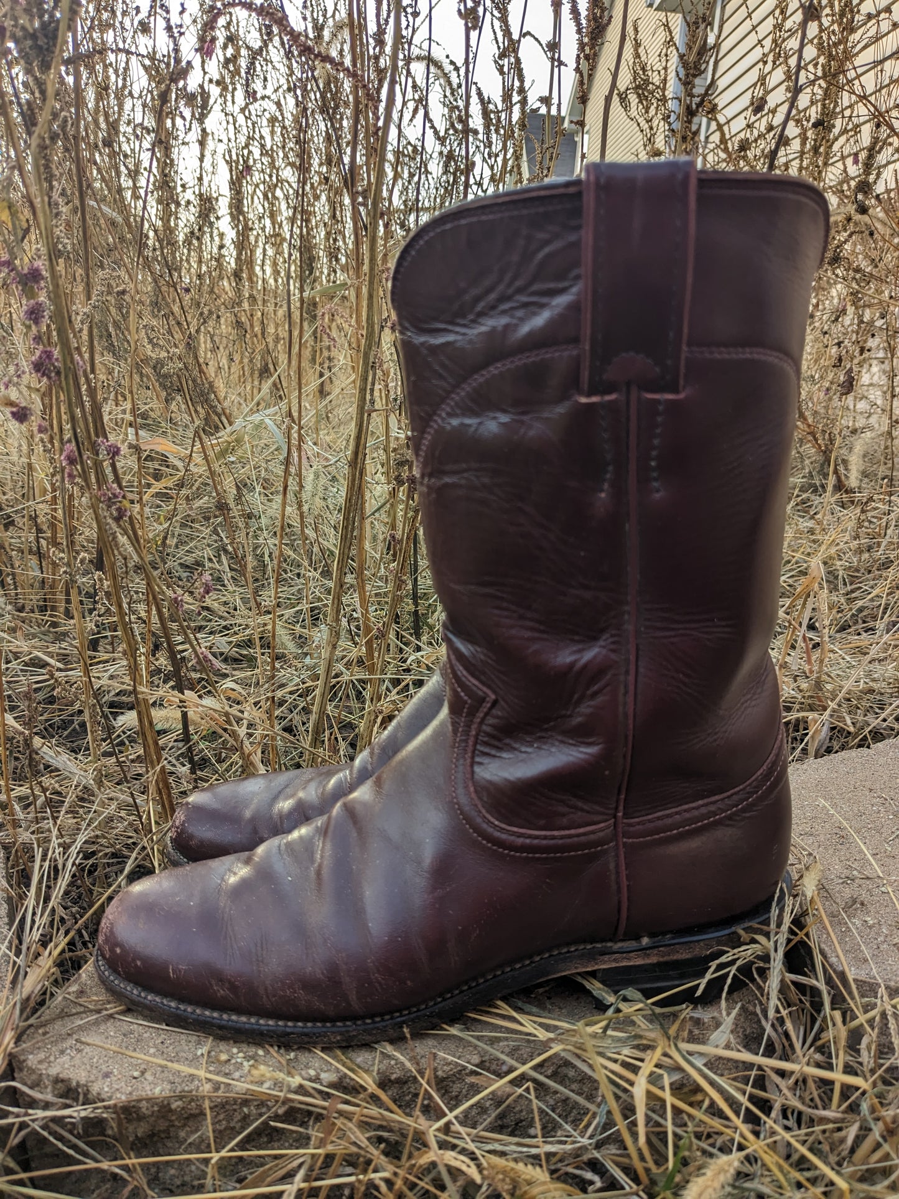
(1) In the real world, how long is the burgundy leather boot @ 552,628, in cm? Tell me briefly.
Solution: Looks like 36.6 centimetres.
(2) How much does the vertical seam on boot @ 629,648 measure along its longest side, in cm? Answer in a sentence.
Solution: I'd say 20.8 centimetres.
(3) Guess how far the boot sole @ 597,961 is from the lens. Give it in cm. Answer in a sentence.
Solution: It's about 43.7 centimetres away.
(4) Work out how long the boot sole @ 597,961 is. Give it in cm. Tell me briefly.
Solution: Best guess, 29.4 centimetres.
